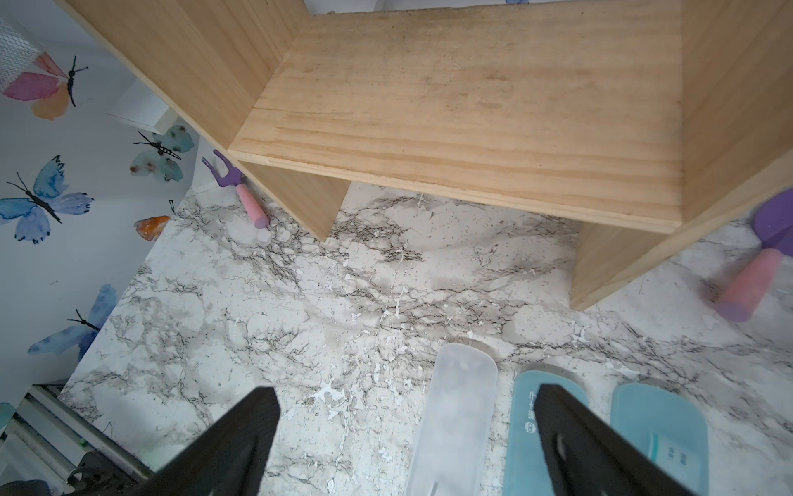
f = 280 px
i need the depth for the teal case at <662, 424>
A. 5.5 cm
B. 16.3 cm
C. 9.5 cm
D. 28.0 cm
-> D
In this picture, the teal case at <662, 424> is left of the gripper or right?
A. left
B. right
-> B
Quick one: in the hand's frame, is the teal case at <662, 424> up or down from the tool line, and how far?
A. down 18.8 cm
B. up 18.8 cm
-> A
